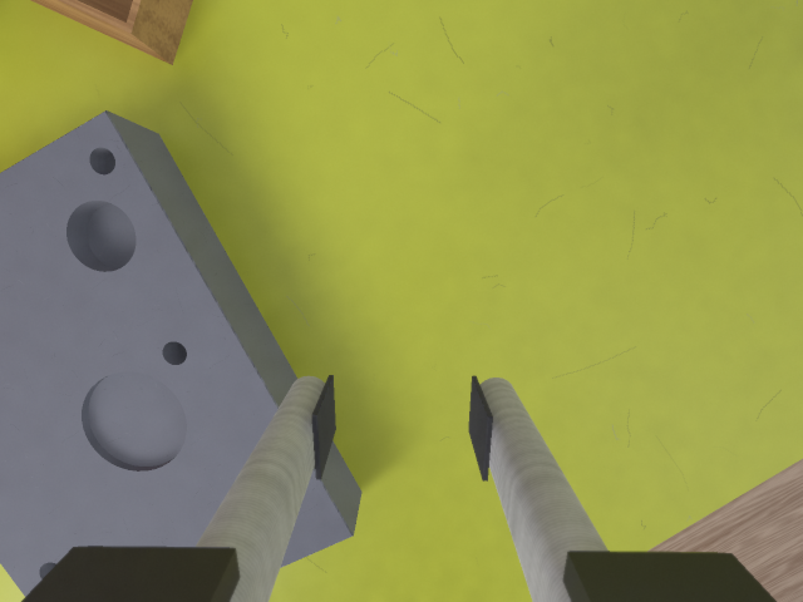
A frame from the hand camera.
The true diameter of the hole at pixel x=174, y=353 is 0.4 inches.
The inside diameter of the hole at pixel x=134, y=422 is 1.8 inches.
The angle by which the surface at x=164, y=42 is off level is 90 deg.
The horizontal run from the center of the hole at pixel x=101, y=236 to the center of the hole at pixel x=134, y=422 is 3.1 inches.
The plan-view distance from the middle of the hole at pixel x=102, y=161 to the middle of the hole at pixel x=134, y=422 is 4.2 inches.
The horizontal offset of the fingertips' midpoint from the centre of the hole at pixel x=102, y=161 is 5.4 inches.
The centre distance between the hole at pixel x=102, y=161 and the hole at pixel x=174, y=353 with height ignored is 3.1 inches.
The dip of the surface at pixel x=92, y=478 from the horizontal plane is 0 deg.
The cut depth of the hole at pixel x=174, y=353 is 0.4 inches.
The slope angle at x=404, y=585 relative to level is 0 deg.
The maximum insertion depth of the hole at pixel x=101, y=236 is 0.4 inches.
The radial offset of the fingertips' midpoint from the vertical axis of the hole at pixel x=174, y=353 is 3.8 inches.
